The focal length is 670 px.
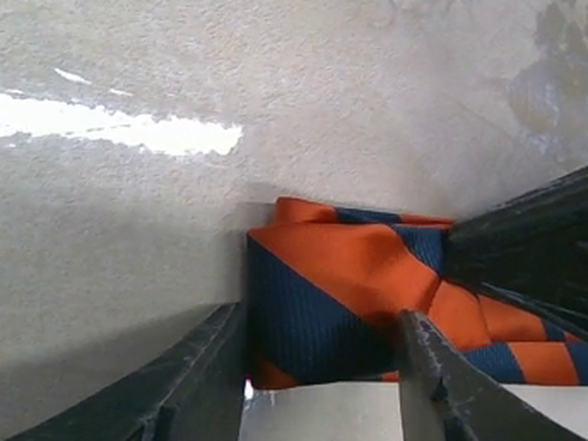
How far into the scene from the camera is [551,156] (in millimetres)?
220

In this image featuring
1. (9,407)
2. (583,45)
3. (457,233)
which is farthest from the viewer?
(583,45)

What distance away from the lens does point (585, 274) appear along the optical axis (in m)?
0.156

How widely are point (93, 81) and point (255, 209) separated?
0.045m

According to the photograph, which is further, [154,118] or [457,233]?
[457,233]

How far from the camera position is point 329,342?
5.80 inches

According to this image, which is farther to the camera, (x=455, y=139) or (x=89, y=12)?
(x=455, y=139)

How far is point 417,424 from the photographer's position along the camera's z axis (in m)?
0.103

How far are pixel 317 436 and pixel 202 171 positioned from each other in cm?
7.3

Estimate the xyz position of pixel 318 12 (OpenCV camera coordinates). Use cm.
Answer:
(0.6, -5.2, 16.6)

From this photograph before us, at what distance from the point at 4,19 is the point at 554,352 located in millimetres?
177

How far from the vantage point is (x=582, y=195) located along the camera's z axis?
0.152m

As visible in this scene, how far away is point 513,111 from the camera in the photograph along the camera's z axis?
209 millimetres

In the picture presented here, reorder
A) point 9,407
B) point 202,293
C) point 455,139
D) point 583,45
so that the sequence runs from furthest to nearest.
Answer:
point 583,45 → point 455,139 → point 202,293 → point 9,407

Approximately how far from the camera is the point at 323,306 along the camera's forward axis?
14.8 cm

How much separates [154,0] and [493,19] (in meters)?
0.110

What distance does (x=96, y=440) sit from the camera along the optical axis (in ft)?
0.264

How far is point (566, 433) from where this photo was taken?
8.0 centimetres

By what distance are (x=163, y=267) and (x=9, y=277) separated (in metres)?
0.030

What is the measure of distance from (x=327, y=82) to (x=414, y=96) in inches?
1.19

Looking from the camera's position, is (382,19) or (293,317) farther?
(382,19)

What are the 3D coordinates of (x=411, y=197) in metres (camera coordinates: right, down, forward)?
(0.033, -0.006, 0.185)

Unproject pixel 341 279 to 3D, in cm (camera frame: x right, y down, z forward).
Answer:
(1.1, 1.3, 14.8)
